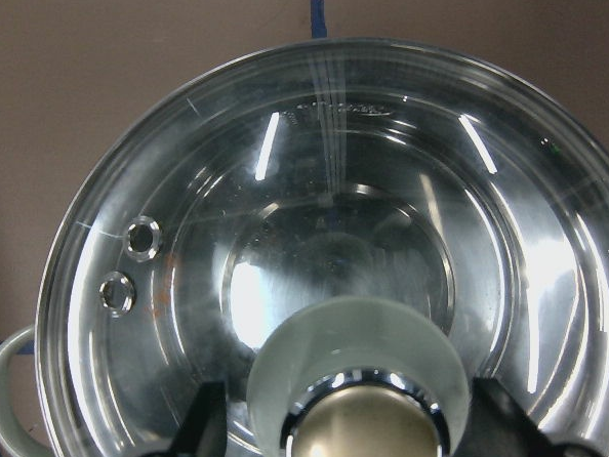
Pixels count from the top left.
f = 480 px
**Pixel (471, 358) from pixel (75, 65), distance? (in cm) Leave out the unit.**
30.0

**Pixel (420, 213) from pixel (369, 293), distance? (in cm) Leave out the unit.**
5.5

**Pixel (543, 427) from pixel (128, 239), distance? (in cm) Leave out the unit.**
20.0

